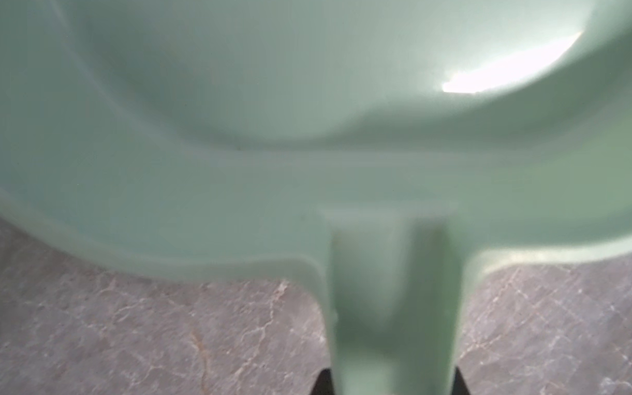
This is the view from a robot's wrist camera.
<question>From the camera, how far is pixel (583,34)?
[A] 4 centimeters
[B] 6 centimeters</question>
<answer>[B] 6 centimeters</answer>
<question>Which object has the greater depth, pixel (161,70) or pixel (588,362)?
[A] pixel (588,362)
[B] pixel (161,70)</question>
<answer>[A] pixel (588,362)</answer>
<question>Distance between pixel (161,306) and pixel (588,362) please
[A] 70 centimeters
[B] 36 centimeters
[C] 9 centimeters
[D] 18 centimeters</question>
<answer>[D] 18 centimeters</answer>
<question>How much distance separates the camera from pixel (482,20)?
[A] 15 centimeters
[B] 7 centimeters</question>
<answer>[B] 7 centimeters</answer>
